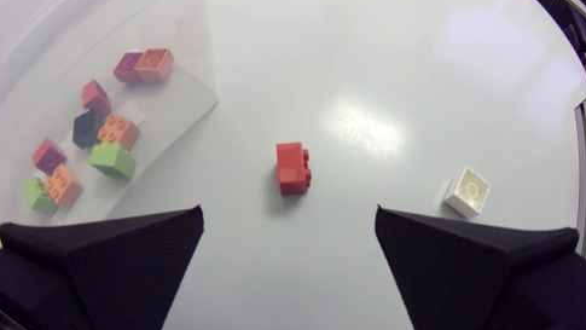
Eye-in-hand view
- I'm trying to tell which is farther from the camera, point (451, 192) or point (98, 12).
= point (451, 192)
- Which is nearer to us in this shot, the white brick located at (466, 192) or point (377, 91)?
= white brick located at (466, 192)
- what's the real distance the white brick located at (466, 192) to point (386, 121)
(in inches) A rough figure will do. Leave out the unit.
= 4
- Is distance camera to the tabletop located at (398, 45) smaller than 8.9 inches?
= no
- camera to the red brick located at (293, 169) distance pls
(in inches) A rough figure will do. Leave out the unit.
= 8
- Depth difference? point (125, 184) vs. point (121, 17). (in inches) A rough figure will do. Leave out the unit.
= 4
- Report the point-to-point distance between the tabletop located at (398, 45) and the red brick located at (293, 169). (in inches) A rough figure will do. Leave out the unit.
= 8
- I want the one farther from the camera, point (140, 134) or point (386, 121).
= point (386, 121)
